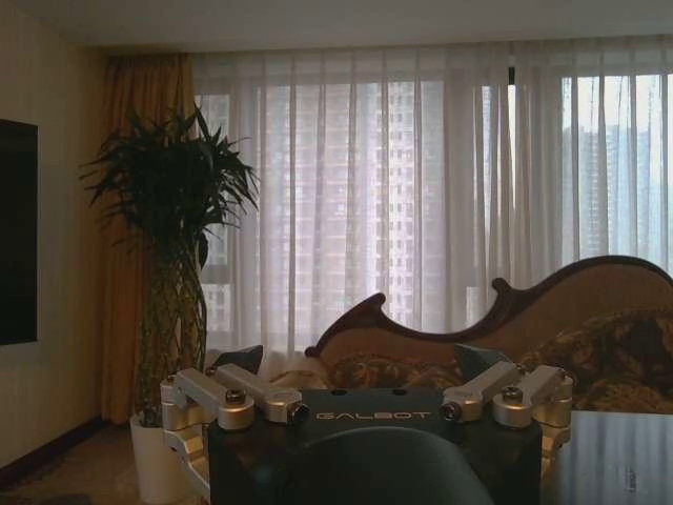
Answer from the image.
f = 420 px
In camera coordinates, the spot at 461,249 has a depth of 249 cm.
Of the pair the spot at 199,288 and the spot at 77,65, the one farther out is the spot at 77,65.
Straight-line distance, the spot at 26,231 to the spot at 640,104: 330 cm.
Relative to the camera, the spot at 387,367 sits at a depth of 168 cm.
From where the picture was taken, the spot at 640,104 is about 243 cm away.
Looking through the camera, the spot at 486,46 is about 249 cm away.
